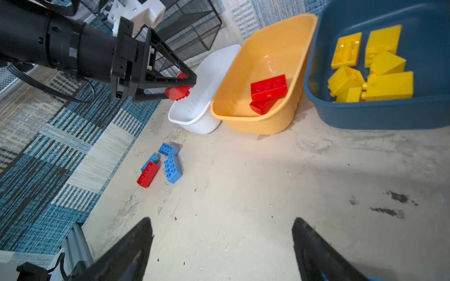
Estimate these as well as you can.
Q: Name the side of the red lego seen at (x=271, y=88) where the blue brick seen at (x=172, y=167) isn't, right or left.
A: Right.
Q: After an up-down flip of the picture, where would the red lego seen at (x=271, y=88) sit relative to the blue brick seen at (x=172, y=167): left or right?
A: Right.
